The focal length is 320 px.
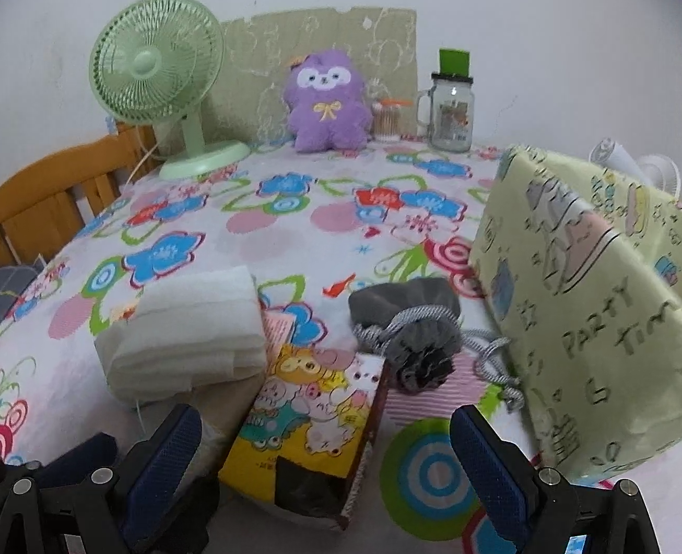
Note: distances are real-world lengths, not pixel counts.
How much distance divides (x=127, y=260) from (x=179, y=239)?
58 millimetres

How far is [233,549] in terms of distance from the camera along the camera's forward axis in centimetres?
8.7

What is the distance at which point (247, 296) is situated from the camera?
150mm

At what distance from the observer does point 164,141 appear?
1.959 feet

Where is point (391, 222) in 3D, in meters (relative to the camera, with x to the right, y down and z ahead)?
(0.046, -0.050, 0.290)

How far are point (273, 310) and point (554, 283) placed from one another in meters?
0.160

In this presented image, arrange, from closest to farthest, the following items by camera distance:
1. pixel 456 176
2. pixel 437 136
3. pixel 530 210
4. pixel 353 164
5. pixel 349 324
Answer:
pixel 530 210, pixel 349 324, pixel 456 176, pixel 353 164, pixel 437 136

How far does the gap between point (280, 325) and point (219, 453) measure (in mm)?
84

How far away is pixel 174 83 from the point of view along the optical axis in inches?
14.00

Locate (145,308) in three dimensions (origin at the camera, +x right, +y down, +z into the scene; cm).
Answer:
(-9.2, 1.3, 13.2)

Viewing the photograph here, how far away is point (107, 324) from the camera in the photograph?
0.198m

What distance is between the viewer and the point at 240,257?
10.05 inches

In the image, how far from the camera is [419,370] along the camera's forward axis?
134 millimetres

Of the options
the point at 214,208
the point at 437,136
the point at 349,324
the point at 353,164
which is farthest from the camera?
the point at 437,136

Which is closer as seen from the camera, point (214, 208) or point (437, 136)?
point (214, 208)

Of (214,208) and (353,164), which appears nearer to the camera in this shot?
(214,208)

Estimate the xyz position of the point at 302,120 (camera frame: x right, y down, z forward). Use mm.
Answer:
(-60, -260, 486)

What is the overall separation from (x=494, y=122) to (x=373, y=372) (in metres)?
0.691

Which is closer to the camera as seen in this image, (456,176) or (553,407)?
(553,407)

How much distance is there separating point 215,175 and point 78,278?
0.879ft

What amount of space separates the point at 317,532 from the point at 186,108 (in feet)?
1.715

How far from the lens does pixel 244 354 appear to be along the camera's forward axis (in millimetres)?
120

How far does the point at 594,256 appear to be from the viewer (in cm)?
8.6
